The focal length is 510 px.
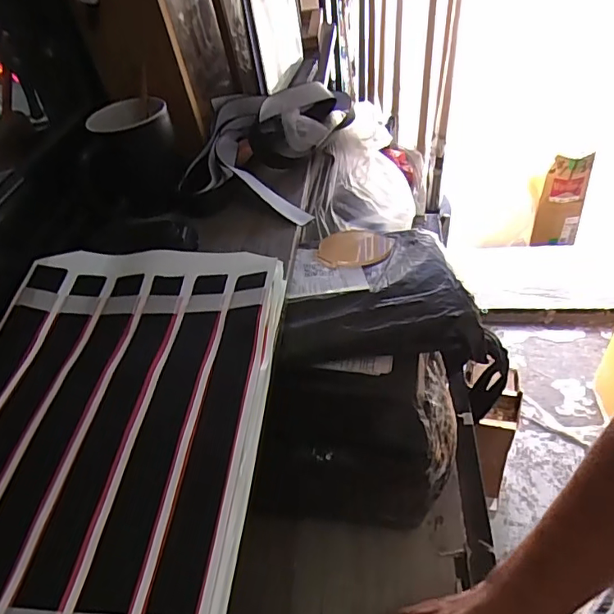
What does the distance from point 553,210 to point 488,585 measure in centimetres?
258.8

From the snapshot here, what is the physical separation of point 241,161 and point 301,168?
7.5 centimetres

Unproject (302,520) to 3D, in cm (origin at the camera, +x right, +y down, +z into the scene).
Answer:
(-0.5, 23.4, 55.5)

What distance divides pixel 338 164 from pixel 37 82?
34.2 centimetres

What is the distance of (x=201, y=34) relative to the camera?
2.625ft

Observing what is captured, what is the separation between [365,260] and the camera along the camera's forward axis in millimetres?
508

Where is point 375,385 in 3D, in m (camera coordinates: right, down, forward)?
(0.059, 0.068, 0.438)

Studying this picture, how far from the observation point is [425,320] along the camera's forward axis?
439 mm

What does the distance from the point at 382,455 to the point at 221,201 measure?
295 mm

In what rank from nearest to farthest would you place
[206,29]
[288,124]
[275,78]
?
[288,124] → [206,29] → [275,78]

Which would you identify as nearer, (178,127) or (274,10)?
(178,127)

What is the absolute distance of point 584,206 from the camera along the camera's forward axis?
256.5 centimetres

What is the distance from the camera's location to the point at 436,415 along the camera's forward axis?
20.59 inches

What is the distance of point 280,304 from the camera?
0.414 metres

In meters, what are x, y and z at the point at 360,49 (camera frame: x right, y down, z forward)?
(0.157, -0.761, 1.512)

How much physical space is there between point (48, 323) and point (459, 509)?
470mm

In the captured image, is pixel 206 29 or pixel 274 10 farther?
pixel 274 10

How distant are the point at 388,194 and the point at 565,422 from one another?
1.199 meters

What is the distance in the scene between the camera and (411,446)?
1.441 feet

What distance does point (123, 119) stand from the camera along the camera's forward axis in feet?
1.736

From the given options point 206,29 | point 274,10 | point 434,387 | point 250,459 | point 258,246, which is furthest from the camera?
point 274,10

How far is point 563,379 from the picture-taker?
65.72 inches
